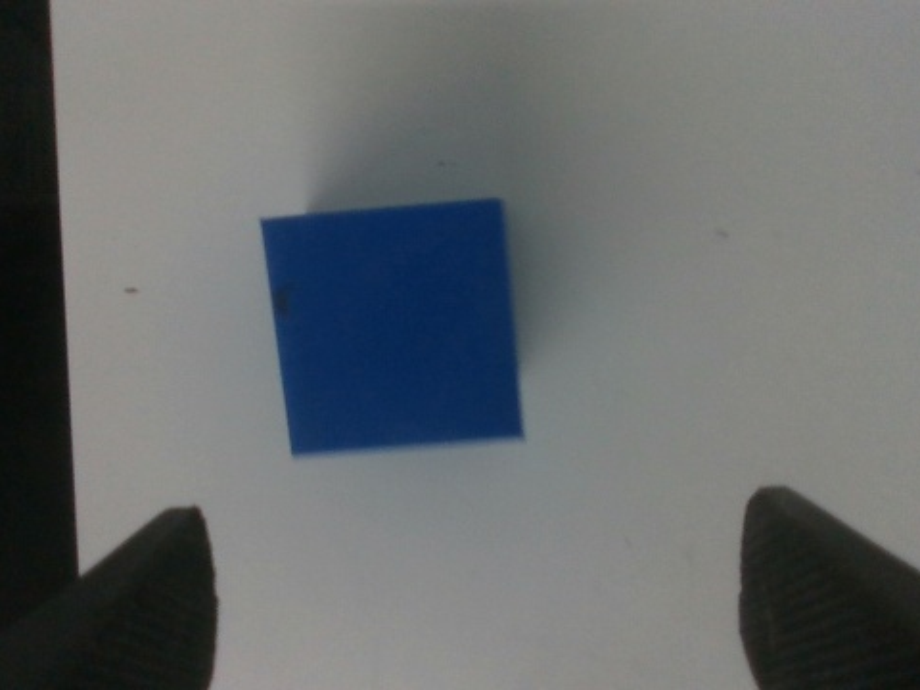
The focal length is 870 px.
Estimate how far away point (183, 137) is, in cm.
22.8
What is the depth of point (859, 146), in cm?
22.5
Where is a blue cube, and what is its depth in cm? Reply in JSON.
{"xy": [395, 326], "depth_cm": 17.8}
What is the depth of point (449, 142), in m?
0.227
